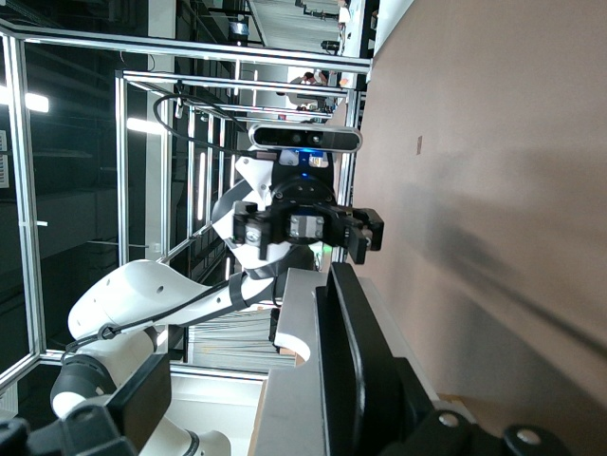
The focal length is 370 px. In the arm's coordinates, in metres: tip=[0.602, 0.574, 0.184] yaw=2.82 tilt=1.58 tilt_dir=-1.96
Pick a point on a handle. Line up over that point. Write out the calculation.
Handle: at (356, 352)
Going straight down, the gripper lands at: (325, 366)
Error right in the picture: about 0.016 m
Error up in the picture: about -0.022 m, ignoring height (the point only appears above the landing spot because of the viewpoint)
Picture right, in the arm's axes = (cos(yaw), sin(yaw)) = (cos(2.82), sin(2.82)) = (-0.949, 0.316)
Picture up, in the arm's axes = (-sin(yaw), cos(yaw)) = (-0.316, -0.949)
Move = error right * picture right + error up * picture up = 0.016 * (-0.949, 0.316) + (-0.022) * (-0.316, -0.949) = (-0.008, 0.026) m
New position = tip + move = (0.602, 0.574) + (-0.008, 0.026) = (0.594, 0.600) m
Distance to move = sqrt((-0.008)^2 + 0.026^2) = 0.027 m
Lined up before moving (within 0.02 m)? 0.027 >= 0.02, so no
